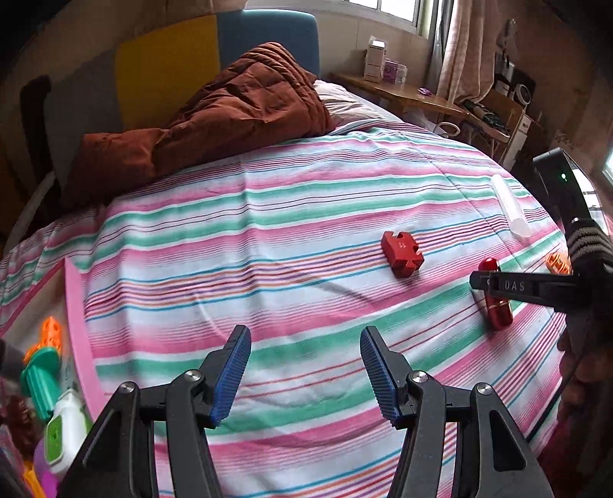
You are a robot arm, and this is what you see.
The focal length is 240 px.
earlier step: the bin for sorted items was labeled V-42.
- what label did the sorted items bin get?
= V-42
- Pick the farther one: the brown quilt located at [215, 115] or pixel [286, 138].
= pixel [286, 138]
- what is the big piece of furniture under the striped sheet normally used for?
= sleeping on
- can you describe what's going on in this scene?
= a bed with a striped sheet has a few small items scattered on it, and a rust-brown quilt is bunched up near the headboard. a pink-edged container full of colorful things sits at the lower left. black gripper fingers poke in from the bottom, and another black gripper reaches in from the right.
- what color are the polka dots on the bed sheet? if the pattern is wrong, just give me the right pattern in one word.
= stripes
